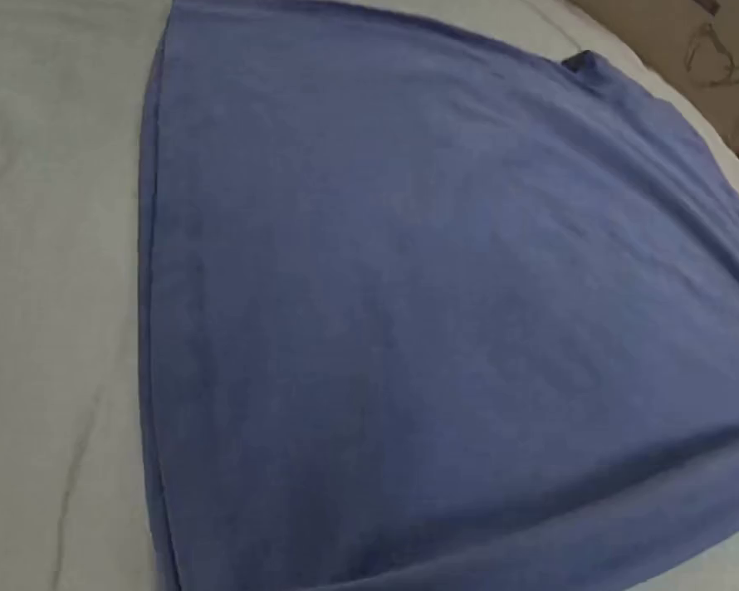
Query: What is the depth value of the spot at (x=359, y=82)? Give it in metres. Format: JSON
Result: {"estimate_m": 0.314}
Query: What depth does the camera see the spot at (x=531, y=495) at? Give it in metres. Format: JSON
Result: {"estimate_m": 0.185}
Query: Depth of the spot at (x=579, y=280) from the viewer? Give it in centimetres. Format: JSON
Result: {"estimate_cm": 25.9}
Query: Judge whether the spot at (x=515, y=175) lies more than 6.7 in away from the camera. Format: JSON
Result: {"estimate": true}
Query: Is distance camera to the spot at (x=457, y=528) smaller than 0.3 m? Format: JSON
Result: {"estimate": true}
